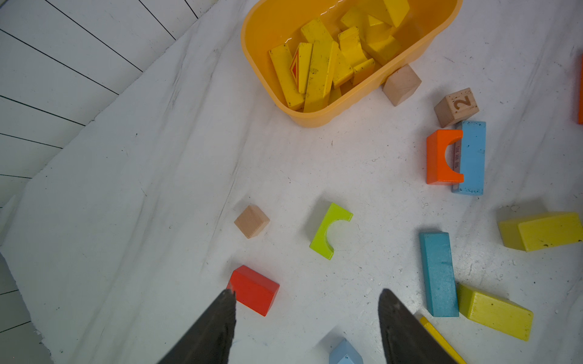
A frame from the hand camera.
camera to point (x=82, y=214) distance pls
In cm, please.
From the lens, point (x=82, y=214) is about 32.6 cm away.
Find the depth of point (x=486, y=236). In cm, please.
The depth of point (x=486, y=236) is 25.2 cm.
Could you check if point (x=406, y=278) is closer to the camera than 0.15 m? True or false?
false
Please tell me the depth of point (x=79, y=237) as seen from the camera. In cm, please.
The z-distance from the camera to point (x=79, y=237) is 32.2 cm.
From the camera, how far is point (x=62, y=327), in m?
The estimated depth of point (x=62, y=327) from the camera is 0.310 m.
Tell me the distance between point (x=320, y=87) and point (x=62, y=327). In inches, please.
The distance from point (x=320, y=87) to point (x=62, y=327) is 19.9 in.
